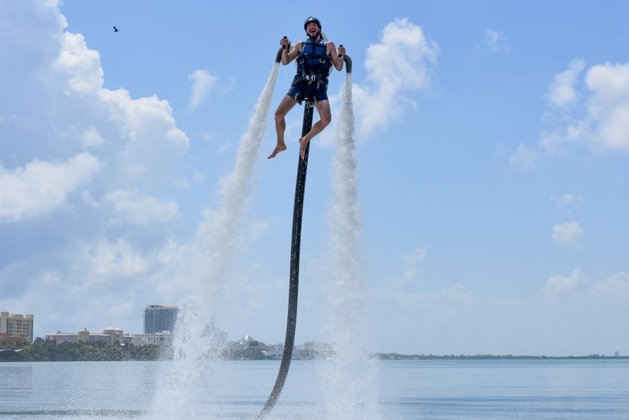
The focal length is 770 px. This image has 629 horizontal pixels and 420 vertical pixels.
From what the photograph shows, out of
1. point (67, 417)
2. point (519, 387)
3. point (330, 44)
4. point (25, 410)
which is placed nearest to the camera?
point (330, 44)

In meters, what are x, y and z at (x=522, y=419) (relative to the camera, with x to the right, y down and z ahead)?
(8.50, 8.54, 31.28)

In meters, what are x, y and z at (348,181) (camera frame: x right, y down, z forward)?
(0.78, -0.65, 17.65)

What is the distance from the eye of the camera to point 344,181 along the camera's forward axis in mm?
17646

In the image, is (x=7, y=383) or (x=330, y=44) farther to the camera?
(x=7, y=383)

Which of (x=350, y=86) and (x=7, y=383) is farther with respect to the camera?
(x=7, y=383)

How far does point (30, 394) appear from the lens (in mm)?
47688

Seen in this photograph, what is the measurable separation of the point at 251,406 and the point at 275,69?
22293mm

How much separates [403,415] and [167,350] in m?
17.0

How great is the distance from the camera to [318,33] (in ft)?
54.5

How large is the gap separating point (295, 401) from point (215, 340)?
2464 cm

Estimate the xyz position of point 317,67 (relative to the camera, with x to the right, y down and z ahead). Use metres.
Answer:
(0.06, -3.08, 16.50)

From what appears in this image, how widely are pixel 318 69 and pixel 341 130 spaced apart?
5.91ft

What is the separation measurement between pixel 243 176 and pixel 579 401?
106 ft

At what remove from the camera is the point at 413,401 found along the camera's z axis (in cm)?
4434

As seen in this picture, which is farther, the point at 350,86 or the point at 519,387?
the point at 519,387

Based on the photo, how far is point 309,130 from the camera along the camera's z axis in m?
16.9

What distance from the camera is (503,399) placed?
4459 centimetres

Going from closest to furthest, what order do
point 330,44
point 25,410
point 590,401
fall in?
point 330,44 < point 25,410 < point 590,401

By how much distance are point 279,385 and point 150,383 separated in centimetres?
4905

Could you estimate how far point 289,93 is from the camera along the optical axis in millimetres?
16671

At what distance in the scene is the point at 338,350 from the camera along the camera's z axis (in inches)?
669

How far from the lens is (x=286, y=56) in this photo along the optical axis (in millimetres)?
16843
